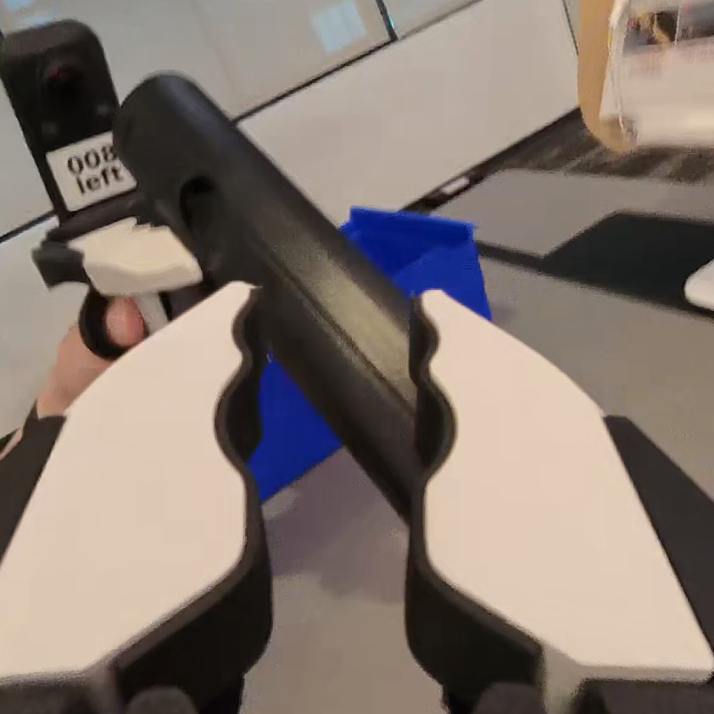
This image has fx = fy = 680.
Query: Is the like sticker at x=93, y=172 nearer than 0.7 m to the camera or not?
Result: Yes.
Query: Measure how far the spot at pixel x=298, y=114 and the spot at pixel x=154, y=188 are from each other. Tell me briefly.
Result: Looks like 2.97 m.
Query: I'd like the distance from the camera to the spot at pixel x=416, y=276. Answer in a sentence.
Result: That's 0.51 m.
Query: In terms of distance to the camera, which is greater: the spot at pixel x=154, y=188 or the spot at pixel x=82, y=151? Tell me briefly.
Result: Farther: the spot at pixel x=82, y=151
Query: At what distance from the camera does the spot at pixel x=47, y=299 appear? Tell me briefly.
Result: Roughly 2.78 m from the viewpoint.
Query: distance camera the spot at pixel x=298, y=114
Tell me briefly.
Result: 3.00 m from the camera.
